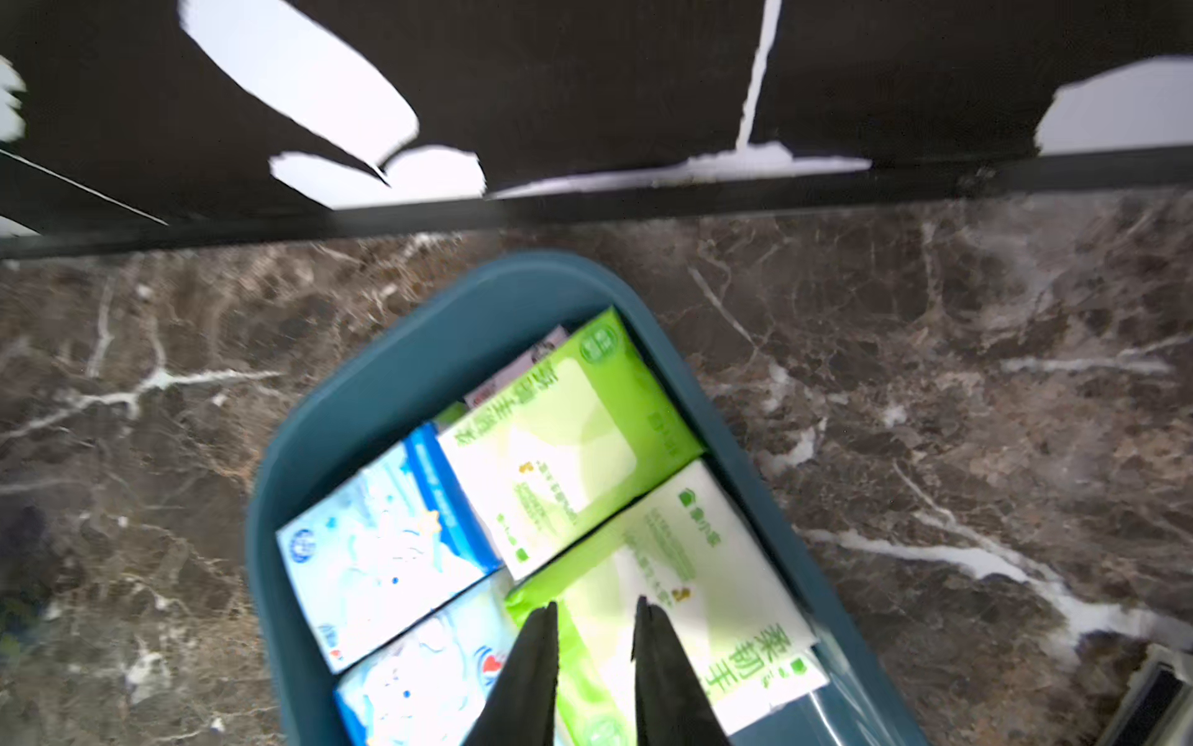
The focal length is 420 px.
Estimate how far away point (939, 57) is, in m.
0.148
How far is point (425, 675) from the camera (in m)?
0.133
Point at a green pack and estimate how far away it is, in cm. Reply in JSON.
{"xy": [578, 439], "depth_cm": 12.7}
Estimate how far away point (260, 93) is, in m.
0.199
